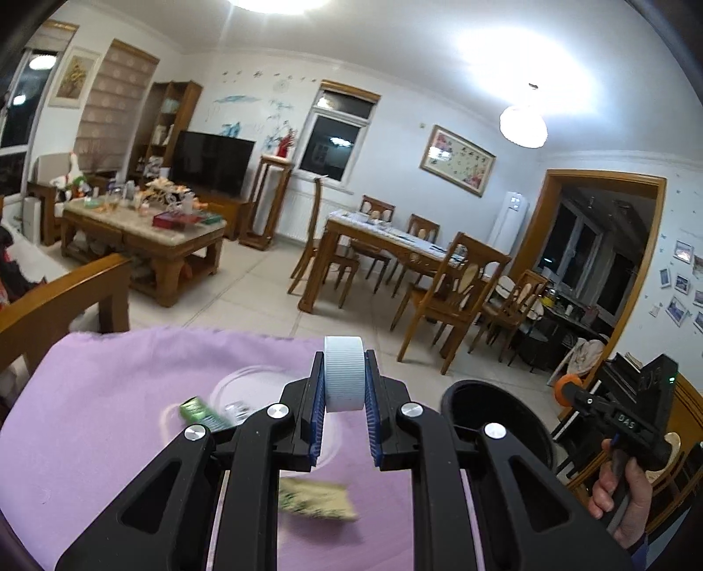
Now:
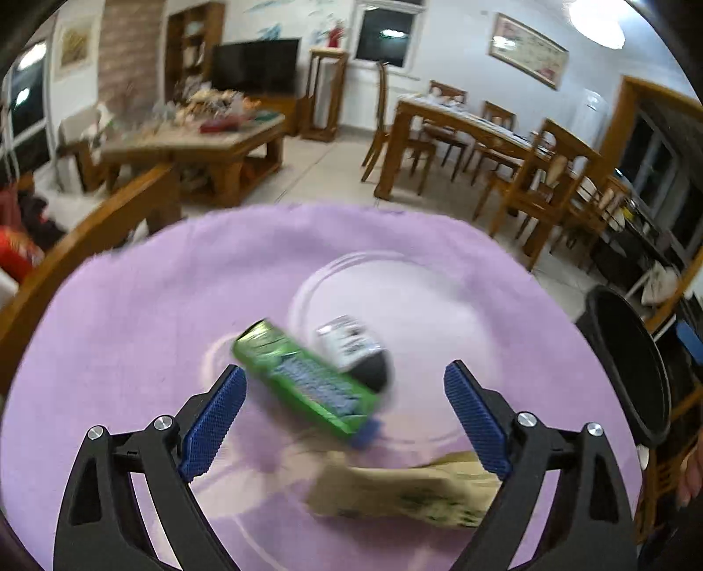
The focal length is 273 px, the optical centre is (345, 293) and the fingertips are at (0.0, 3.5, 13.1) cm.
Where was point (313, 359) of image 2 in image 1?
[220, 420]
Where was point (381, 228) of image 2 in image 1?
[272, 351]
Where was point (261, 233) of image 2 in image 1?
[197, 347]
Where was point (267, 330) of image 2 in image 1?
[197, 402]
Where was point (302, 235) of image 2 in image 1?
[221, 352]
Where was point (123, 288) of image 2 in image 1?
[111, 365]
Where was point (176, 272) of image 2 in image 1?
[144, 361]
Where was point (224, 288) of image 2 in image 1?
[175, 377]
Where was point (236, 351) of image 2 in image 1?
[180, 411]
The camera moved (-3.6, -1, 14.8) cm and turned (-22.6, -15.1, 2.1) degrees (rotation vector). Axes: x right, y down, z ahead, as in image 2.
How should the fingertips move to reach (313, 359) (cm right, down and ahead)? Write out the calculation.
Match in image 1: (220, 420)
Lens distortion: too large to triangulate
Estimated depth ~ 13.6 cm
Right of the camera ~ -1.7 cm
Down from the camera ~ 3.4 cm
From the fingertips = (right, down, depth) - fingertips = (-1.7, 3.4, 13.6) - (0.0, 3.5, 13.1) = (-1.7, -0.1, 0.5) cm
Would the fingertips close on that exact spot? maybe
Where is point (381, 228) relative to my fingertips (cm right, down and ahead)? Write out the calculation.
Match in image 1: (272, 351)
Lens distortion: too large to triangulate
Estimated depth ~ 25.5 cm
Right of the camera ~ 3.4 cm
Down from the camera ~ -6.3 cm
From the fingertips = (right, down, depth) - fingertips = (3.4, -6.3, 25.5) - (0.0, 3.5, 13.1) = (3.4, -9.8, 12.4) cm
Would the fingertips close on that exact spot? no
